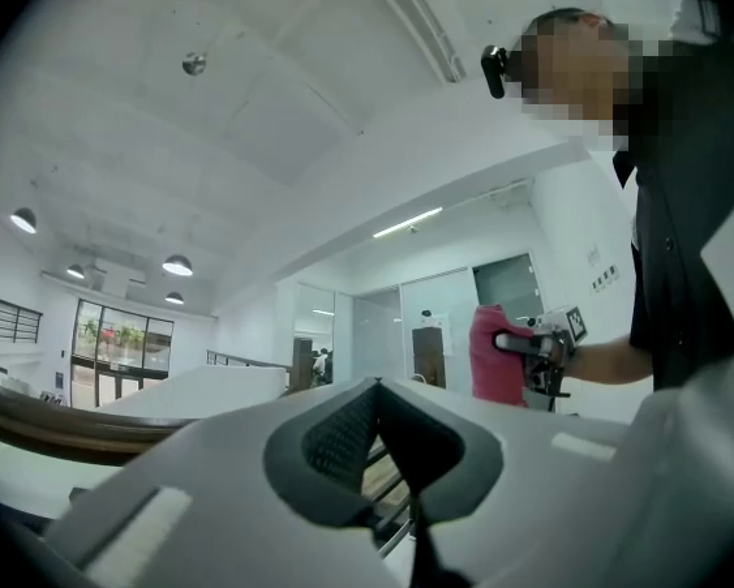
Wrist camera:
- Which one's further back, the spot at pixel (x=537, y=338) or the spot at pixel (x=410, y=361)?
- The spot at pixel (x=410, y=361).
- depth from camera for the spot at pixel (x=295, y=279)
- About 10.3 feet.
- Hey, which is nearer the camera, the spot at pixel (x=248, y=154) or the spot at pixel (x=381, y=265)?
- The spot at pixel (x=248, y=154).
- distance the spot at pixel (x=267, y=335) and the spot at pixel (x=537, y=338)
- About 10.5 feet.
